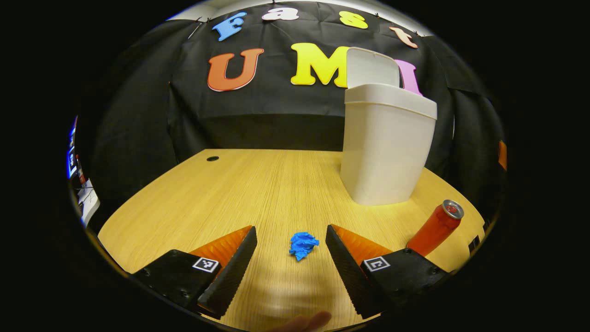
| greater camera distance (the wooden desk at pixel [239, 193], the blue crumpled paper at pixel [303, 245]) | the wooden desk |
| the spot at pixel [383, 136] z-depth | 0.203 m |
| depth reading for the spot at pixel [350, 75] | 0.302 m |
| the spot at pixel [276, 109] z-depth | 0.575 m |
| depth at the spot at pixel [405, 232] | 0.181 m |
| lens-to-spot at pixel [259, 141] distance | 0.635 m |
